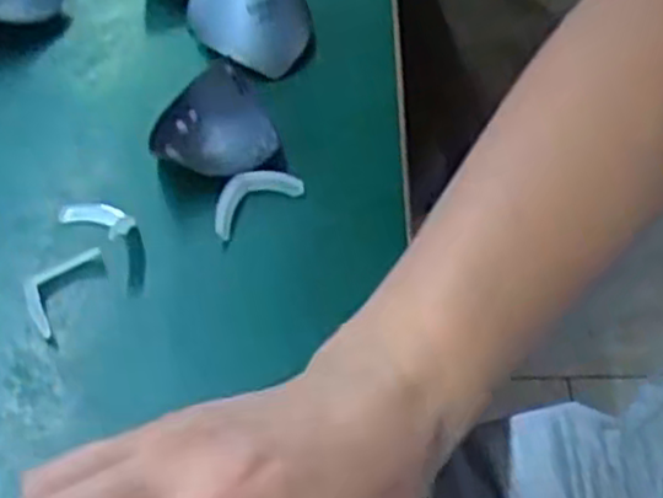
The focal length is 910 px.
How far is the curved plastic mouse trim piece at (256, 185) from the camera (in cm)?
41.8
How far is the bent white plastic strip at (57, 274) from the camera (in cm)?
39.1
